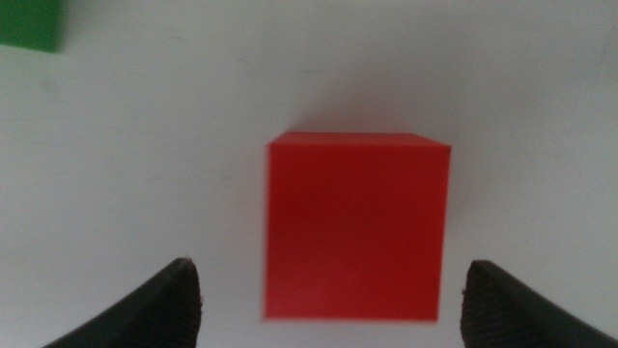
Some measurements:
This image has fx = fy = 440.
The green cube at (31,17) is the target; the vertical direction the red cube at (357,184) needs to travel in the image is up.
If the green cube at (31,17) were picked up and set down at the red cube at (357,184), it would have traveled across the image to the right.
